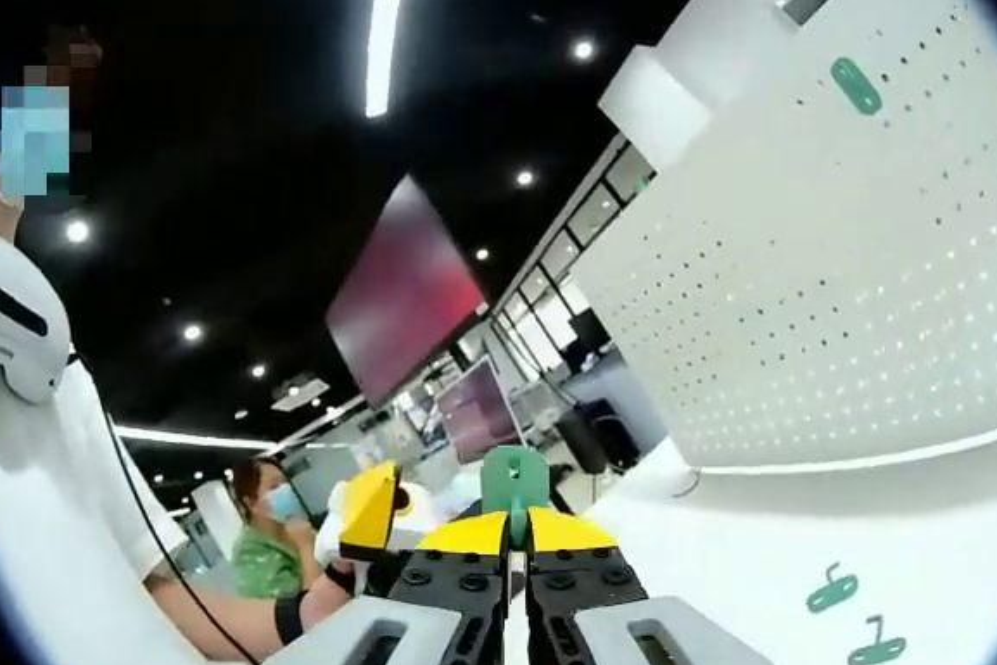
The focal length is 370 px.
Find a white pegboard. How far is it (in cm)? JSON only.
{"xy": [823, 294], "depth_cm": 22.8}
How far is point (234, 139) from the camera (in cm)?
141.4
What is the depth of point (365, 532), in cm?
12.9
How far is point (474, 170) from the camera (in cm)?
317.6
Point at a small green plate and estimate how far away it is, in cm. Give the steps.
Position in the image: (515, 475)
Endpoints: (482, 497), (552, 497)
Apparent size = 552 - 482 = 70 px
True size ≈ 2.5 cm
Depth = focal length · true size / apparent size = 370 · 2.5 / 70 = 13.2 cm
